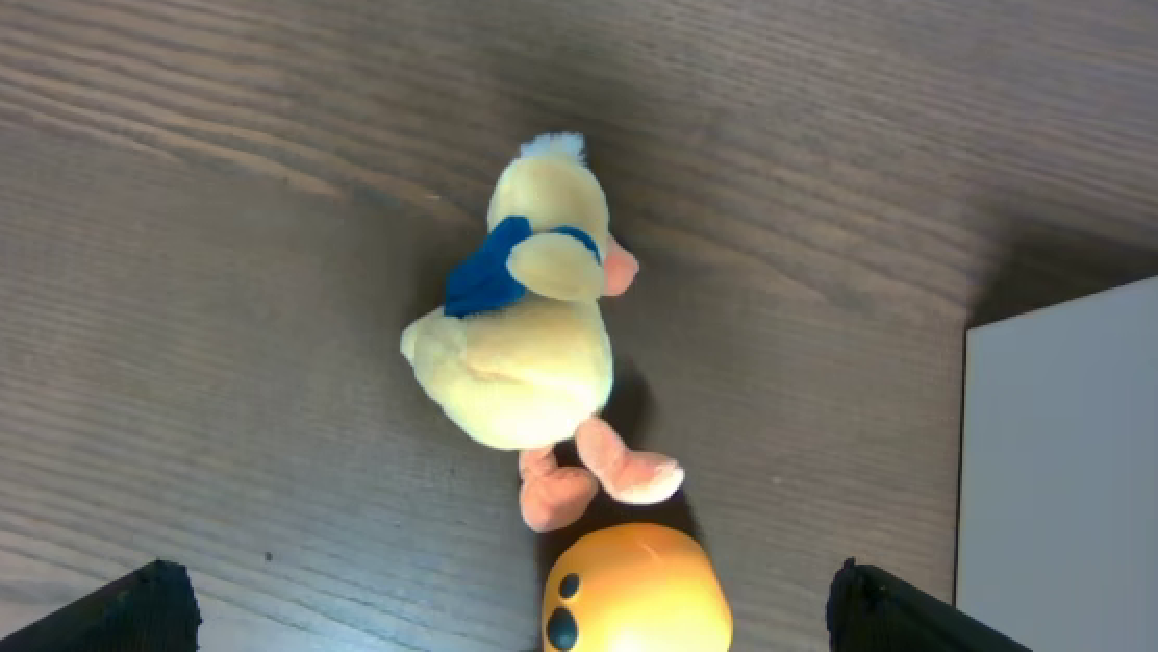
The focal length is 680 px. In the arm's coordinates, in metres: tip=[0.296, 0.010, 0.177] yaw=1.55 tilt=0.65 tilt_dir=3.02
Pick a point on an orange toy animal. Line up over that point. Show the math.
Orange toy animal: at (636, 611)
Spot straight below the gripper: (466, 531)
Offset right in the image ≈ 0.054 m
Offset up in the image ≈ -0.022 m
Image right, in the arm's axes = (cos(yaw), sin(yaw)) = (cos(1.55), sin(1.55)) = (0.021, 1.000)
Image up, in the arm's axes = (-sin(yaw), cos(yaw)) = (-1.000, 0.021)
Move = offset right × image right + offset up × image up = 0.054 × (0.021, 1.000) + (-0.022) × (-1.000, 0.021) = (0.023, 0.054) m
Target = tip + move = (0.296, 0.010) + (0.023, 0.054) = (0.319, 0.064) m
Length of the move = √(0.023² + 0.054²) = 0.059 m
Lined up to begin with (within 0.02 m)? 0.059 ≥ 0.02, so no
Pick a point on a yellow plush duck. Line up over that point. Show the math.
Yellow plush duck: at (507, 350)
Spot straight below the gripper: (466, 531)
Offset right in the image ≈ 0.011 m
Offset up in the image ≈ 0.062 m
Image right, in the arm's axes = (cos(yaw), sin(yaw)) = (cos(1.55), sin(1.55)) = (0.021, 1.000)
Image up, in the arm's axes = (-sin(yaw), cos(yaw)) = (-1.000, 0.021)
Move = offset right × image right + offset up × image up = 0.011 × (0.021, 1.000) + 0.062 × (-1.000, 0.021) = (-0.062, 0.012) m
Target = tip + move = (0.296, 0.010) + (-0.062, 0.012) = (0.234, 0.022) m
Length of the move = √((-0.062)² + 0.012²) = 0.063 m
Lined up to begin with (within 0.02 m)? 0.063 ≥ 0.02, so no
